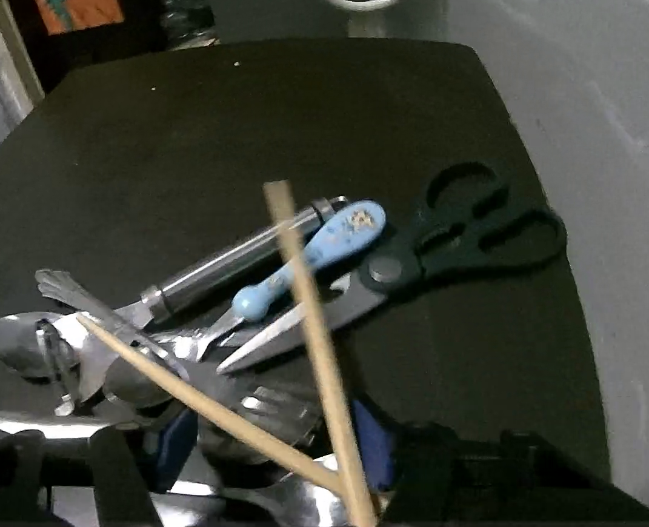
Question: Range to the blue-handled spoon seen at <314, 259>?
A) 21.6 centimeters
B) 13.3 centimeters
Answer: A

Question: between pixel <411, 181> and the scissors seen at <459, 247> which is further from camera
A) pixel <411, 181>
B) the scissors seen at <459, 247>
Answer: A

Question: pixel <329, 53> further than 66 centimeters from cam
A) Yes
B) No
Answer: B

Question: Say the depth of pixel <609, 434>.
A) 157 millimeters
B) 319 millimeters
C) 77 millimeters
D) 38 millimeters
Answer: A

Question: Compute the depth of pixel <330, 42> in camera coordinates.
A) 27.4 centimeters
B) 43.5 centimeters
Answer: B

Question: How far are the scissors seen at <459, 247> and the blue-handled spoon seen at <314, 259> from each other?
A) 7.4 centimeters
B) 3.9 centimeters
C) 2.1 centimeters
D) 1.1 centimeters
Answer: A

